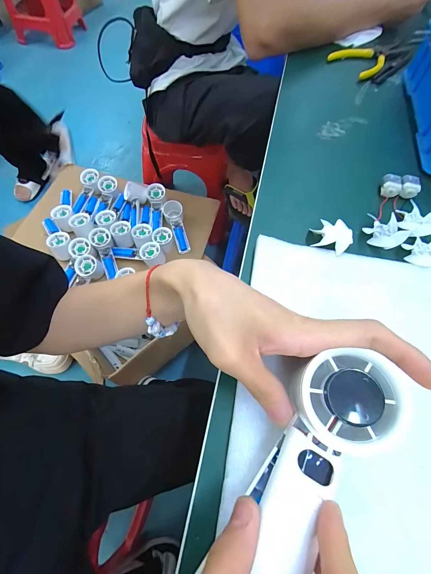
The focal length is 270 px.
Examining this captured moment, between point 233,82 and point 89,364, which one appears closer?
point 233,82

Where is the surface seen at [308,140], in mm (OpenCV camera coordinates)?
(121, -191, 350)

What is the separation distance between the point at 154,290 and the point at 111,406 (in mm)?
249

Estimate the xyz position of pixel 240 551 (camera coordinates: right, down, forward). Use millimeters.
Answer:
(11, 119, 121)

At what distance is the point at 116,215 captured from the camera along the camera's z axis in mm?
801

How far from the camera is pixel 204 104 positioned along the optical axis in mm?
523

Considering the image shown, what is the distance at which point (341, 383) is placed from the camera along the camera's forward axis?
0.153 meters

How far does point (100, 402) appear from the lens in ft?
1.209

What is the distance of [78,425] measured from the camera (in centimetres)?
33.4

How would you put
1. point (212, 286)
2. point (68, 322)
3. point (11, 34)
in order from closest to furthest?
1. point (212, 286)
2. point (68, 322)
3. point (11, 34)

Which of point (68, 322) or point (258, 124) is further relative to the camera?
point (258, 124)

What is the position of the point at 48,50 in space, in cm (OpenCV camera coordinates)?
(-112.3, -158.9, 180.4)

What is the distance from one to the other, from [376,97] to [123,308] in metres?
0.475

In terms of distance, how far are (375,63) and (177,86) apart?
0.403 meters

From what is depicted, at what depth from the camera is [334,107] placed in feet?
1.251

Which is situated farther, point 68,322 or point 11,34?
point 11,34

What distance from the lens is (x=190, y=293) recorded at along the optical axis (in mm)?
174

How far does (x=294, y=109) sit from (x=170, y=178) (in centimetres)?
97.7

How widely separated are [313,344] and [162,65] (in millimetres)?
747

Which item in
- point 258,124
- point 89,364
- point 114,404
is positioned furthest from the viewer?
point 89,364

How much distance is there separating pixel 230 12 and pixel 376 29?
0.274m

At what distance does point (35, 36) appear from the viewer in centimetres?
178.2

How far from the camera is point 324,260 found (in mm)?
263
